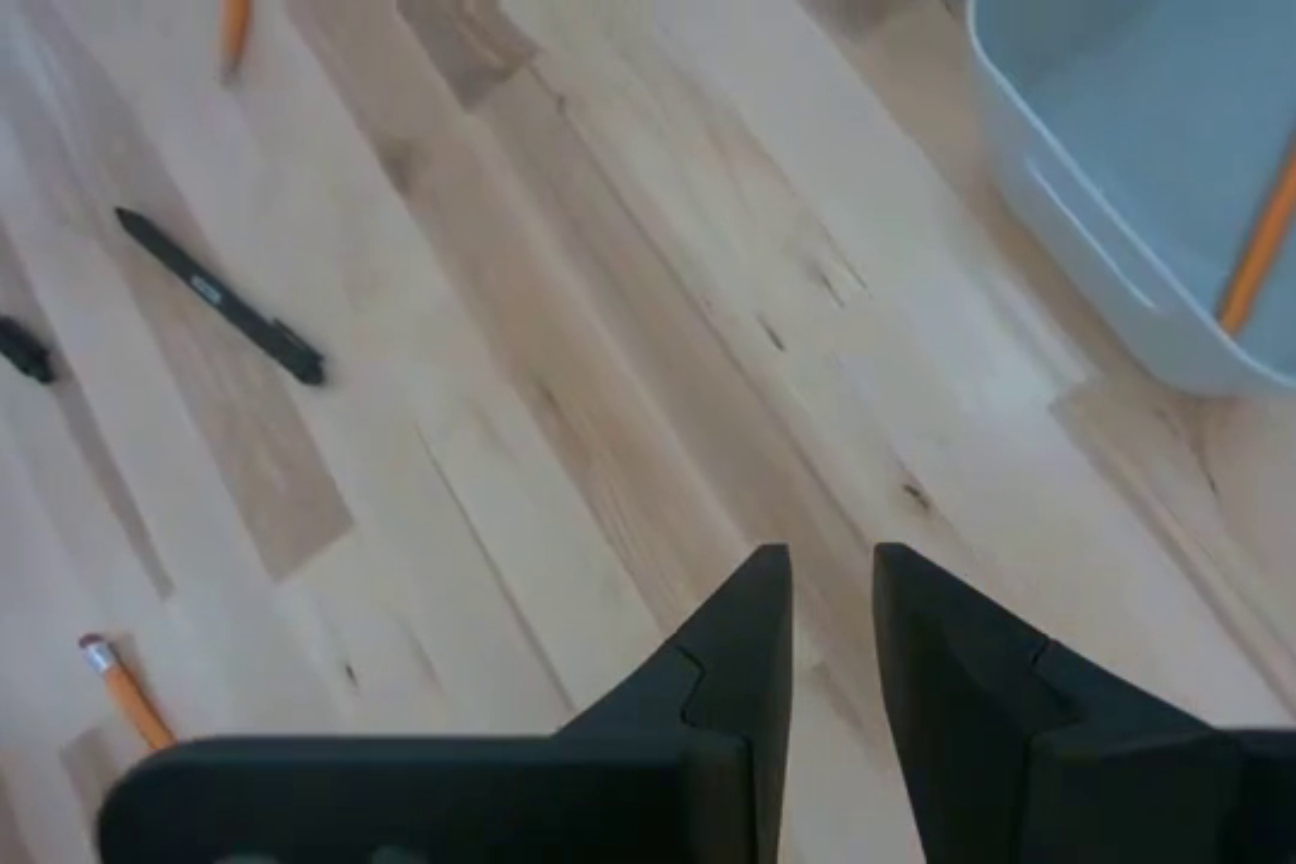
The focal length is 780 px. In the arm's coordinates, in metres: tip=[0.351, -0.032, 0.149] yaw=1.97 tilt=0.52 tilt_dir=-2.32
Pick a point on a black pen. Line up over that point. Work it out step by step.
Black pen: pixel (270, 337)
Where the gripper would land: (895, 544)
Offset right in the picture ≈ -0.257 m
Offset up in the picture ≈ 0.085 m
Picture right, in the arm's axes = (cos(yaw), sin(yaw)) = (cos(1.97), sin(1.97)) = (-0.389, 0.921)
Picture up, in the arm's axes = (-sin(yaw), cos(yaw)) = (-0.921, -0.389)
Move = offset right × picture right + offset up × picture up = -0.257 × (-0.389, 0.921) + 0.085 × (-0.921, -0.389) = (0.022, -0.270) m
Goal = tip + move = (0.351, -0.032) + (0.022, -0.270) = (0.373, -0.302) m
Length of the move = √(0.022² + (-0.270)²) = 0.271 m
Lined up before the move (within 0.02 m)? 0.271 ≥ 0.02, so no
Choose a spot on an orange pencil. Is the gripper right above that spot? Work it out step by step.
Orange pencil: pixel (99, 656)
Where the gripper would land: (895, 544)
Offset right in the picture ≈ -0.339 m
Offset up in the picture ≈ -0.051 m
Picture right, in the arm's axes = (cos(yaw), sin(yaw)) = (cos(1.97), sin(1.97)) = (-0.389, 0.921)
Picture up, in the arm's axes = (-sin(yaw), cos(yaw)) = (-0.921, -0.389)
Move = offset right × picture right + offset up × picture up = -0.339 × (-0.389, 0.921) + (-0.051) × (-0.921, -0.389) = (0.179, -0.292) m
Goal = tip + move = (0.351, -0.032) + (0.179, -0.292) = (0.530, -0.324) m
Length of the move = √(0.179² + (-0.292)²) = 0.342 m
Lined up (within 0.02 m)? 0.342 ≥ 0.02, so no
